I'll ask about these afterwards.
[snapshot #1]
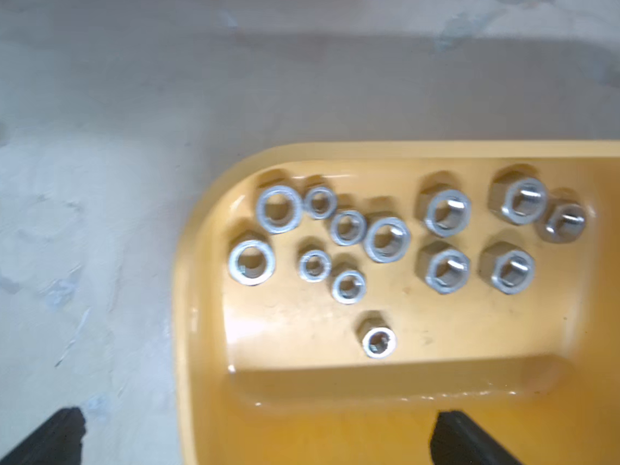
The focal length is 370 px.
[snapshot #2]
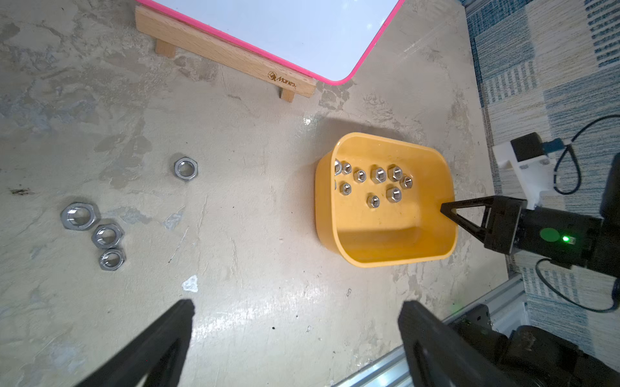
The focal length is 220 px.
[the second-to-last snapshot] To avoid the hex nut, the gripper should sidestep left.
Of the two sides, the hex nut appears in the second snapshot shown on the left.
